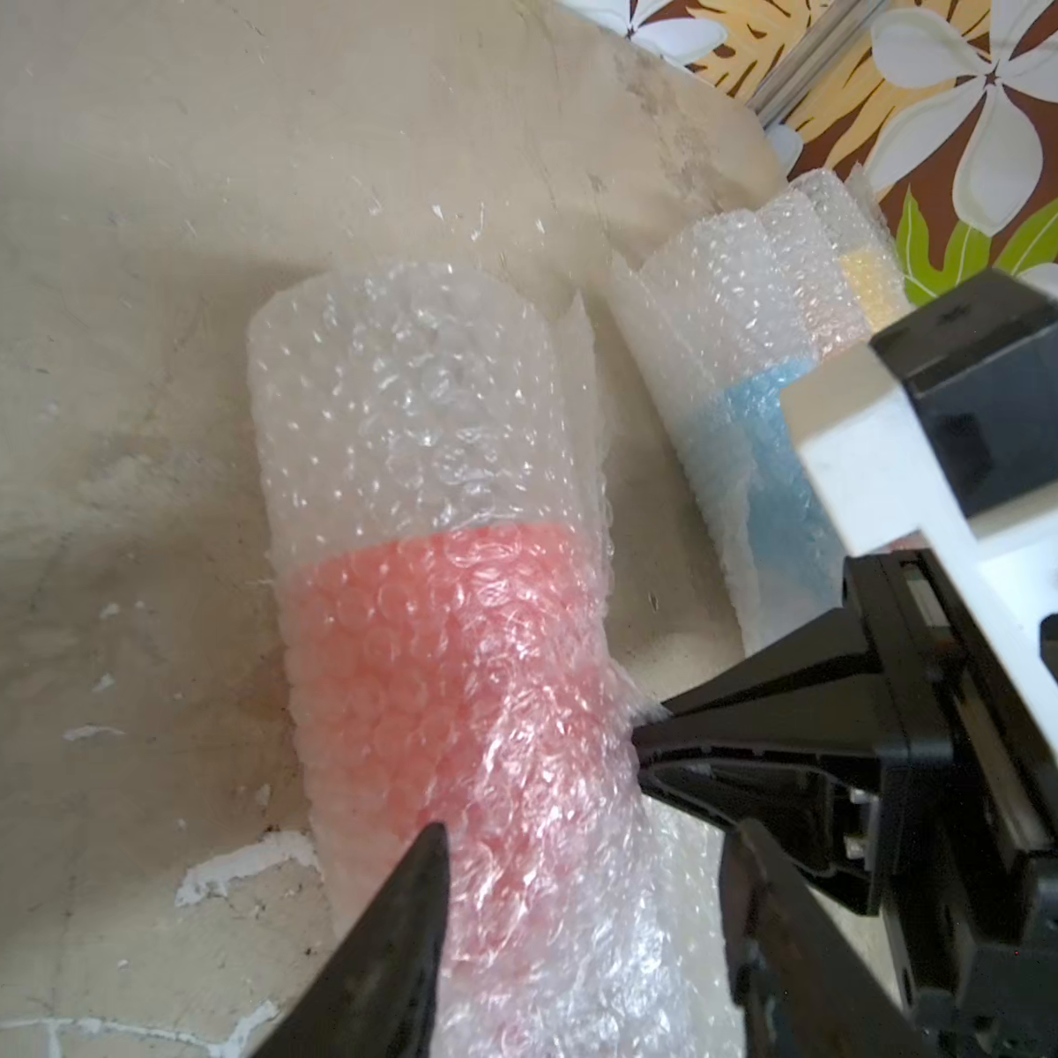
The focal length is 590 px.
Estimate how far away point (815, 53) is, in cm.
66.6
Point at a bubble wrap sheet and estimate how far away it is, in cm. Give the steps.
Location: (465, 703)
Edge pixels: (293, 715), (607, 647)
Span in the image = √((607 - 293)² + (715 - 647)²) = 321 px
Real span ≈ 8.6 cm
Depth = focal length · real span / span in the image = 590 · 8.6 / 321 = 15.8 cm
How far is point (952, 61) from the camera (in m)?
0.596
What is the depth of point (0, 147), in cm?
20.1
